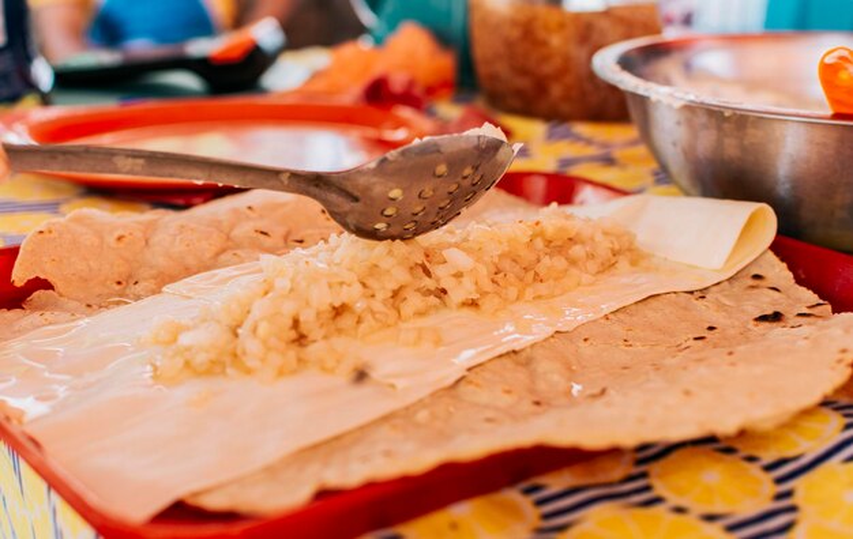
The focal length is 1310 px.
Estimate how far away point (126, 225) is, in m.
0.751
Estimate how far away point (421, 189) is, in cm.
65.4
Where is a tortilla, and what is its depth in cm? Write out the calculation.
Location: (162, 245)
Edges: (15, 270), (329, 218)
Apparent span = √((329 − 15)² + (270 − 218)²) = 318 px
Actual span ≈ 18.0 cm
Distance from the camera = focal length × actual span / apparent span = 1310 × 18.0 / 318 = 74.2 cm
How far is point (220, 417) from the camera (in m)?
0.588
